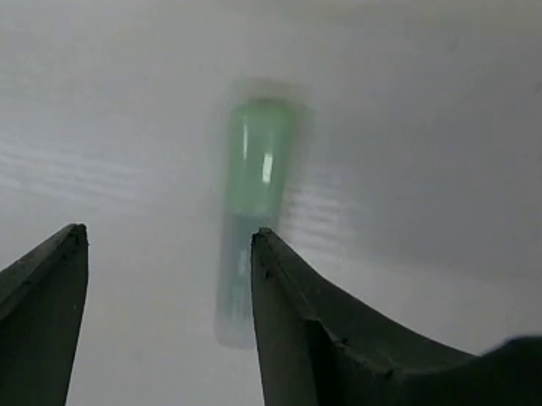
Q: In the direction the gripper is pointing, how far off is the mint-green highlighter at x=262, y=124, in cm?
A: 9 centimeters.
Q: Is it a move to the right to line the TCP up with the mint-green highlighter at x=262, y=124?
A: Yes.
